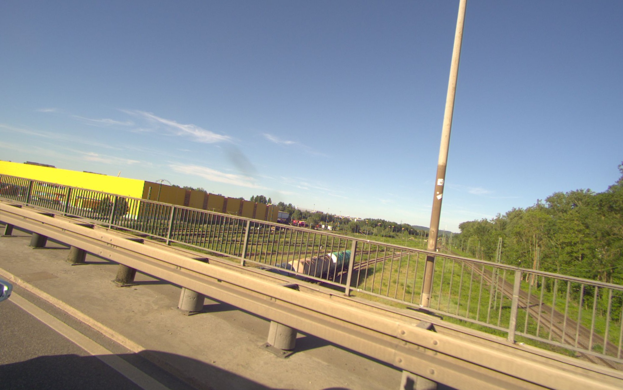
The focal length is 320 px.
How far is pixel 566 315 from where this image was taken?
5894 centimetres

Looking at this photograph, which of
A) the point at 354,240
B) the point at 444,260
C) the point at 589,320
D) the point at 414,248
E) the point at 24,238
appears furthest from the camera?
the point at 589,320

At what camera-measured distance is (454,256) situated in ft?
15.8

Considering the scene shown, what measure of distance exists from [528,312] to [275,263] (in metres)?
44.3

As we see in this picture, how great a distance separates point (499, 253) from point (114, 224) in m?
53.8

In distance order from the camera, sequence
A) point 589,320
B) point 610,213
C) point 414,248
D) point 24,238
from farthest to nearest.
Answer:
point 610,213 > point 589,320 > point 24,238 > point 414,248

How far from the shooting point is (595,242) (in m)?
64.7

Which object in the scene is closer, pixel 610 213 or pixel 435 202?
pixel 435 202

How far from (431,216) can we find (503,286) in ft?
4.65

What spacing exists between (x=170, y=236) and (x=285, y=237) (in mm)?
3464

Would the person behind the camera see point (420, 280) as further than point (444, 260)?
Yes

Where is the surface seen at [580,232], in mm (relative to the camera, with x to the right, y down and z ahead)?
(64944, 6656, 77857)

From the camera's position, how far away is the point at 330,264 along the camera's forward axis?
52.1 metres

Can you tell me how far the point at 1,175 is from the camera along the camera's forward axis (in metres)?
12.3

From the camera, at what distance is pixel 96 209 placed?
9.57 metres

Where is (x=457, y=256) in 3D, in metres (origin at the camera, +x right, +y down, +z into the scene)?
(2.16, 0.76, 4.80)

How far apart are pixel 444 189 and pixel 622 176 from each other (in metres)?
91.2

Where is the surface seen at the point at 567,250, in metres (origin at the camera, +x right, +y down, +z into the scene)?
(62.45, 11.00, 78.51)

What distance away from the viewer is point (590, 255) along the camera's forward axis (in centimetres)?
6456

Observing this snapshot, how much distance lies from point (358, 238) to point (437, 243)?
4.28 ft

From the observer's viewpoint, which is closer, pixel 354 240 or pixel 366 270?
pixel 354 240

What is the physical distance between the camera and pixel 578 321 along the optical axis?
54315 millimetres

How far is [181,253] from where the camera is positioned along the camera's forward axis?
59.1 metres
